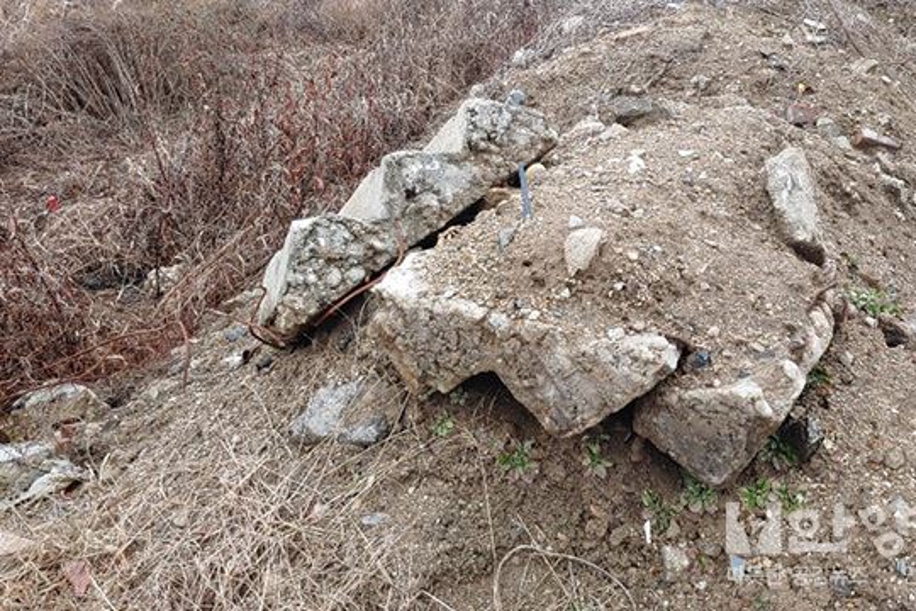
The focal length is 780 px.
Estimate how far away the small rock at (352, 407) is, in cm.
228.7
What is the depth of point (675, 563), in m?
1.944
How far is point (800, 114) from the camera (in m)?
3.725
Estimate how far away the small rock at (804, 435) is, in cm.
202.9
